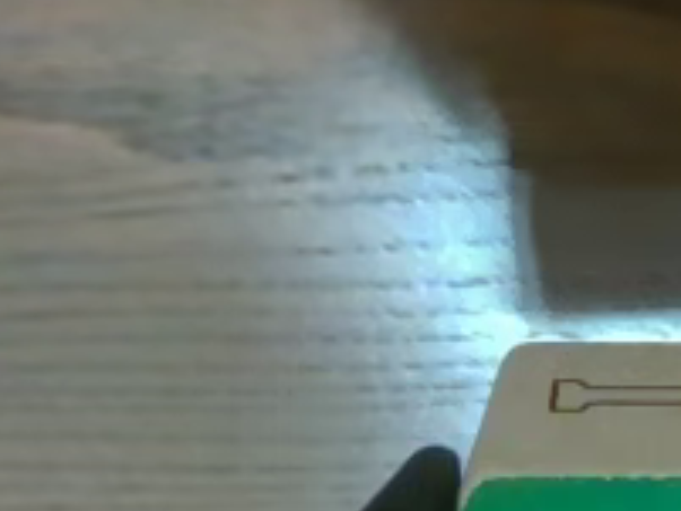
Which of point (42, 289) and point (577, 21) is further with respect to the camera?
point (42, 289)

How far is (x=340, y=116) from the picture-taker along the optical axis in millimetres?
116

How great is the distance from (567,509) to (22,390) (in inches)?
3.45

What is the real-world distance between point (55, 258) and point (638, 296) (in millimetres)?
65

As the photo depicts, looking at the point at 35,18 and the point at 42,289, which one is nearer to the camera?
the point at 35,18

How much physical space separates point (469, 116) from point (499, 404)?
32mm

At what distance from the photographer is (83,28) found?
4.57 inches

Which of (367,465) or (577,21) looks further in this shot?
(367,465)

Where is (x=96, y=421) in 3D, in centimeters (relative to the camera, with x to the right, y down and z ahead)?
(-2.8, 2.0, 15.1)

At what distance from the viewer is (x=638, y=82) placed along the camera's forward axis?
0.349 feet

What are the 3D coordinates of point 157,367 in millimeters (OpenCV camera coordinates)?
(-20, 13, 143)

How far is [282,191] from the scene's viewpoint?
0.405ft

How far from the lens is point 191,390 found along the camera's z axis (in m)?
0.144

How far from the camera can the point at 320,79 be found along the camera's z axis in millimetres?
114

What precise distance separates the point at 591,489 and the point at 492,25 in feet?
0.156

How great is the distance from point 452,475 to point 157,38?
0.053 m

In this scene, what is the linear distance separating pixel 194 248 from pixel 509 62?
4.3 centimetres

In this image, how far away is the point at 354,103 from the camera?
0.115 metres

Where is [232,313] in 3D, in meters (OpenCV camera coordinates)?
(-0.011, 0.006, 0.135)

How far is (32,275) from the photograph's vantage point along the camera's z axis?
0.138 metres

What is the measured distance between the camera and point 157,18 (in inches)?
4.47
